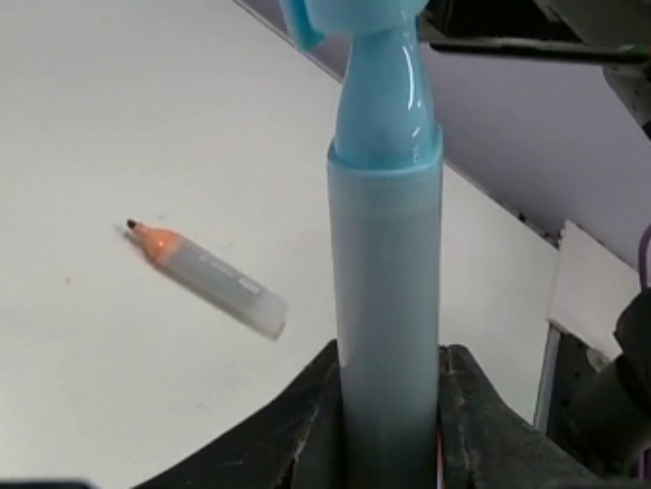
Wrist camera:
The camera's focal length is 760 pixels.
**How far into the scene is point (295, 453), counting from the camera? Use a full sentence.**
Relative to the camera, point (295, 453) sits at a depth of 3.5 inches.

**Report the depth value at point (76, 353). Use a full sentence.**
Point (76, 353) lies at roughly 14.6 inches from the camera.

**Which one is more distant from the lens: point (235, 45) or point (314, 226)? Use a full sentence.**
Of point (235, 45) and point (314, 226), the more remote from the camera is point (235, 45).

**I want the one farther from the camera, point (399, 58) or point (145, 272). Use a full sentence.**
Seen from the camera, of point (399, 58) and point (145, 272) the further one is point (145, 272).

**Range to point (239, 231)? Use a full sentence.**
The depth of point (239, 231) is 19.5 inches.

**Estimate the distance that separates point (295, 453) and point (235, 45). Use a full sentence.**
The real-world distance between point (295, 453) and point (235, 45) is approximately 23.9 inches.

